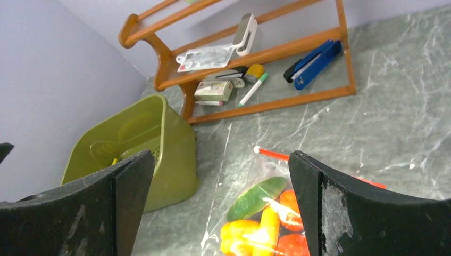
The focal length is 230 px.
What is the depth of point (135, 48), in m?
0.897
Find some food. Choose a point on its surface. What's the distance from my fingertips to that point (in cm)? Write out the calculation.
Where the fingertips would meet: pixel (220, 156), depth: about 14.9 cm
Food: pixel (249, 204), depth: about 44.1 cm
Forward = object depth - fingertip depth = 44.1 - 14.9 = 29.2 cm
Right of the fingertips: about 4.4 cm
Down from the fingertips: about 12.8 cm
Distance = sqrt(forward^2 + right^2 + down^2) = sqrt(29.2^2 + 4.4^2 + 12.8^2) = 32.2 cm
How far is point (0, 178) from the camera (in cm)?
63.2
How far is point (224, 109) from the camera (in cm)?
68.9
